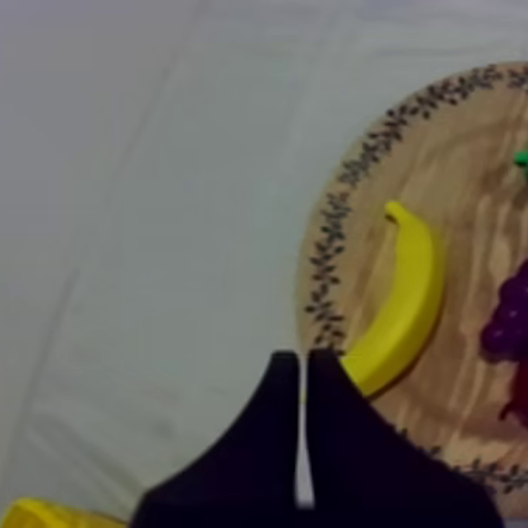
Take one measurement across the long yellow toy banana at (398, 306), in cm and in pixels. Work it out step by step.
Actual size ≈ 12.3 cm
Endpoints: (374, 391), (423, 221)
Size in the image = √((423 - 374)² + (391 - 221)²) = 177 px
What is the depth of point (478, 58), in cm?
41.8
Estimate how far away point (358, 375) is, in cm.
34.4
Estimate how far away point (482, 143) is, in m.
0.40
